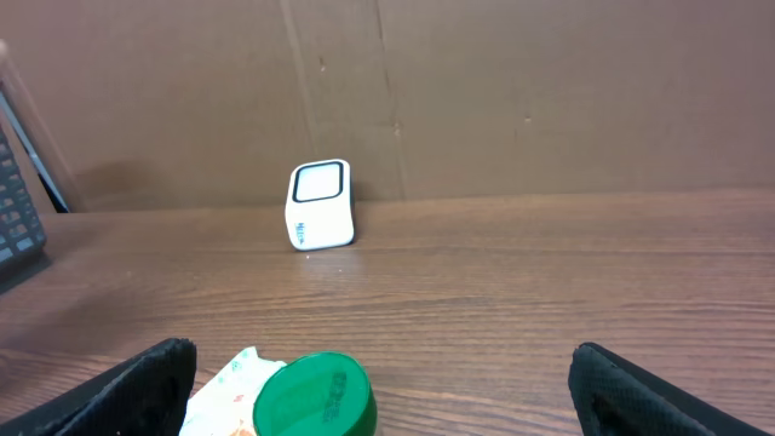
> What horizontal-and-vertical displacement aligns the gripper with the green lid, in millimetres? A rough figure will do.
37 mm to the left, 108 mm down
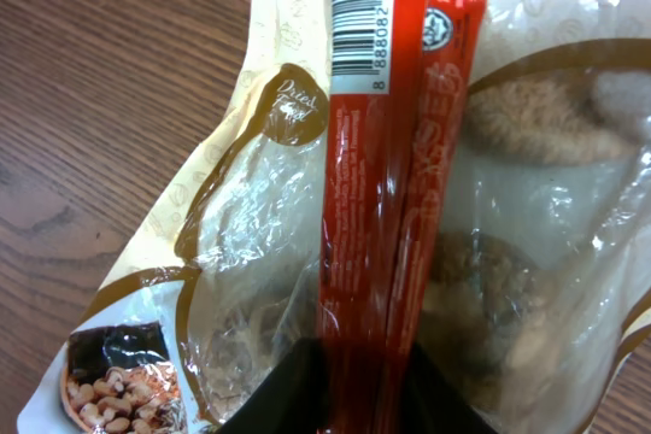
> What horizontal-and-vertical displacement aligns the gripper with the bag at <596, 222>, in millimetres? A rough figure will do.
53 mm to the right, 33 mm up
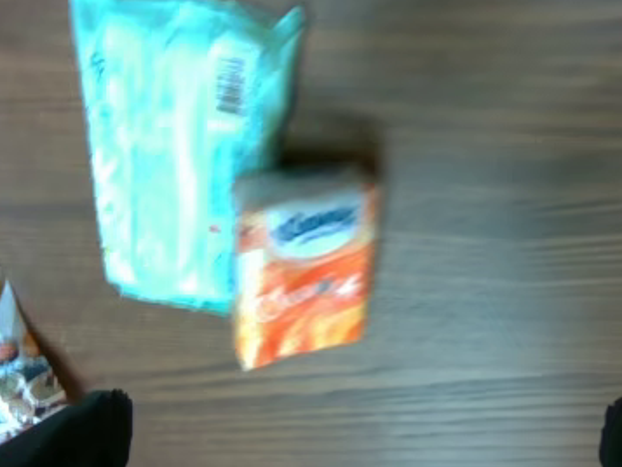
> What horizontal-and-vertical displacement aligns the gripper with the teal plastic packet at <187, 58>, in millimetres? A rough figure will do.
64 mm to the left, 40 mm up
